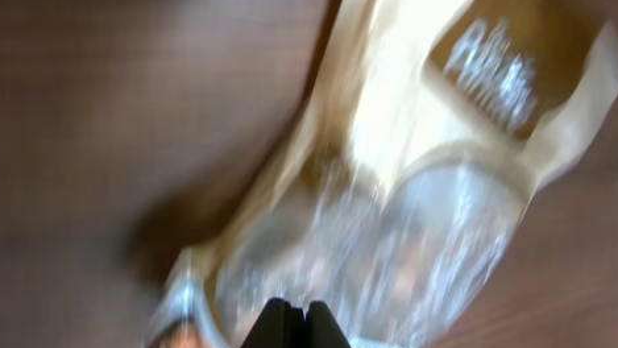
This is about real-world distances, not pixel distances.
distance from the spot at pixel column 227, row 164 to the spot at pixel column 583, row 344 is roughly 11.6 in
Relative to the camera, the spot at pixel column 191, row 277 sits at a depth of 5.8 in.
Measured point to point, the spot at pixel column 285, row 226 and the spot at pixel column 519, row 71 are 4.2 in apart.
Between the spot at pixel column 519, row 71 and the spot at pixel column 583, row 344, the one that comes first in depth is the spot at pixel column 519, row 71.
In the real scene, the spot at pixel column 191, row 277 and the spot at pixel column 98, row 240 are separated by 1.7 in, point to point.
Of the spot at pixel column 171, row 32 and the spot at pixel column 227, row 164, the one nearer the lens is the spot at pixel column 171, row 32.
